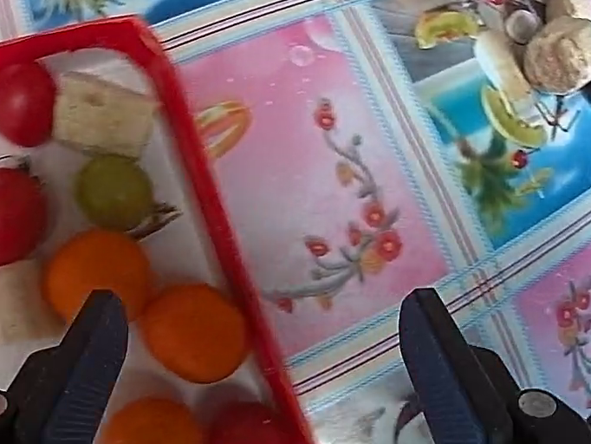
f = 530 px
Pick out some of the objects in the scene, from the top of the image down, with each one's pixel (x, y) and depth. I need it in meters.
beige root vegetable piece: [93, 114]; 0.178 m
green lime: [529, 136]; 0.232 m
green lime: [114, 192]; 0.177 m
orange fruit: [94, 259]; 0.161 m
orange fruit: [193, 330]; 0.160 m

